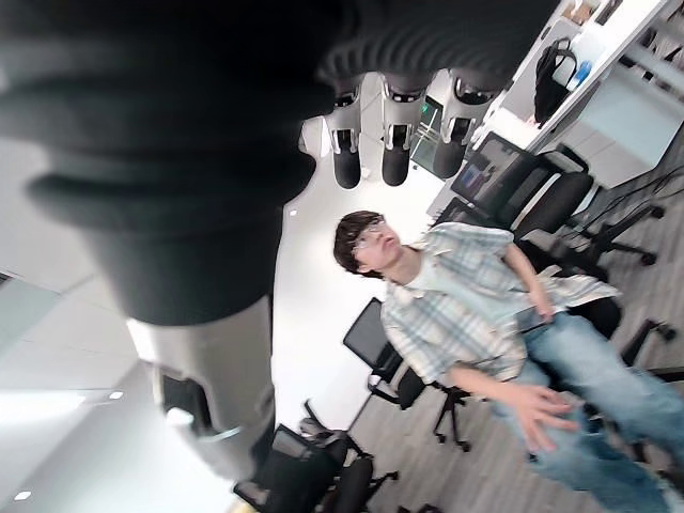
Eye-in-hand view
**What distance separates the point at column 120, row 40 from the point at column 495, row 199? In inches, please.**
about 80.0 in

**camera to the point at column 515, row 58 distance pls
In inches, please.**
about 2.7 in

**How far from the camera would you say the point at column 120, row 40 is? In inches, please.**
about 1.7 in

